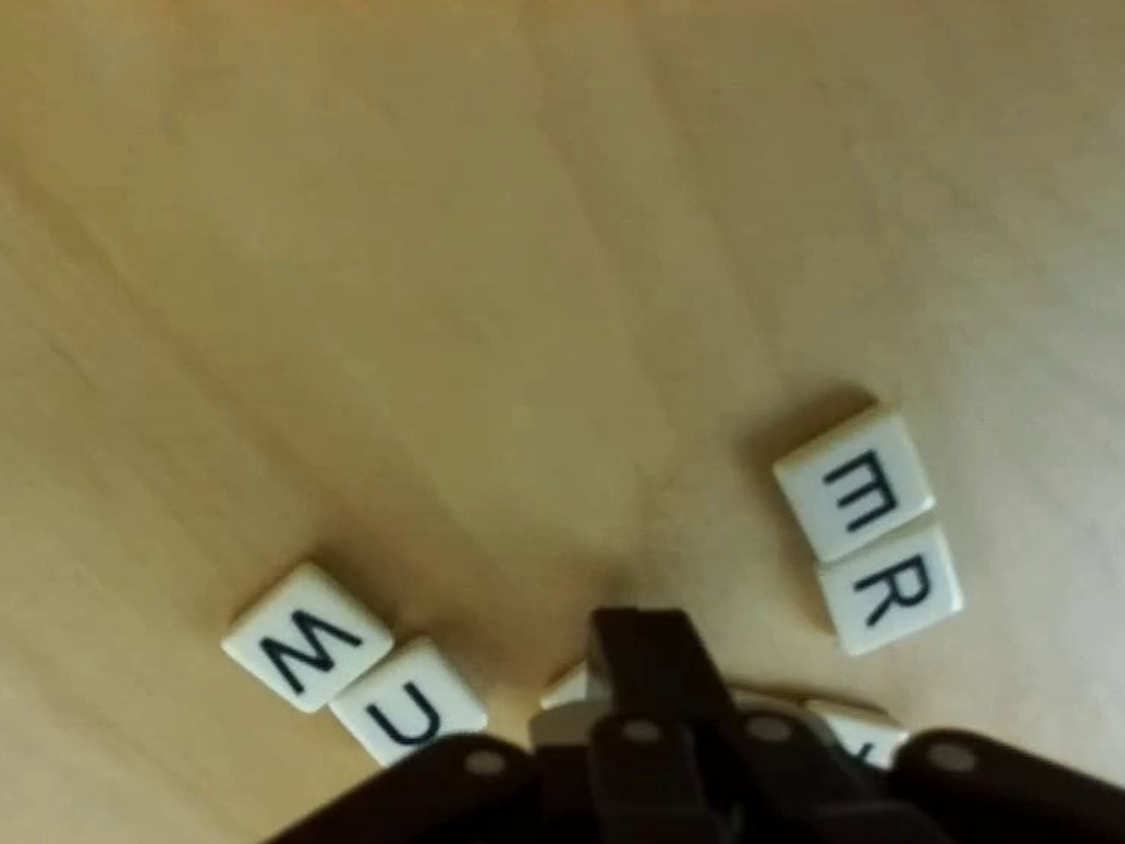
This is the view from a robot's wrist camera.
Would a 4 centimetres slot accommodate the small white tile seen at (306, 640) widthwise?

yep

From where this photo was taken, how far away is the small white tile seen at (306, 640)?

16.4 centimetres or so.

